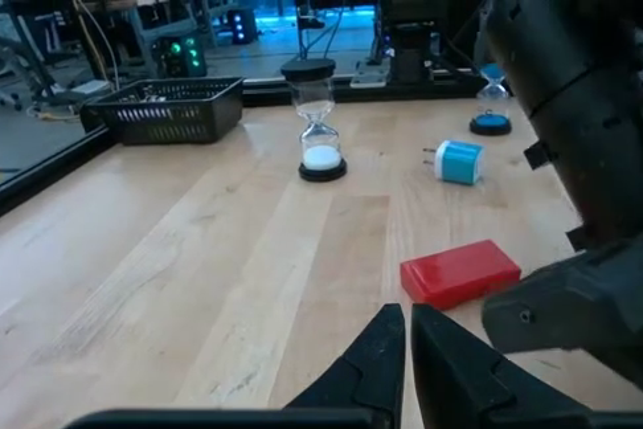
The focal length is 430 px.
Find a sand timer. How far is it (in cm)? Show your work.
Location: (308, 73)
Edge pixels: (307, 60), (321, 180)
Size in the image = √((321 − 307)² + (180 − 60)²) = 121 px
Real size ≈ 10.2 cm
Distance from the camera = focal length × real size / size in the image = 430 × 10.2 / 121 = 36.2 cm
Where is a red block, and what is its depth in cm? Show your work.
Location: (453, 277)
Edge pixels: (406, 290), (512, 262)
Size in the image = √((512 − 406)² + (290 − 262)²) = 110 px
Real size ≈ 6.4 cm
Distance from the camera = focal length × real size / size in the image = 430 × 6.4 / 110 = 25.0 cm
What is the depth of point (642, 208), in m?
0.15
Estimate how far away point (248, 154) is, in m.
0.46
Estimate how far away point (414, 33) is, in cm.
57.9
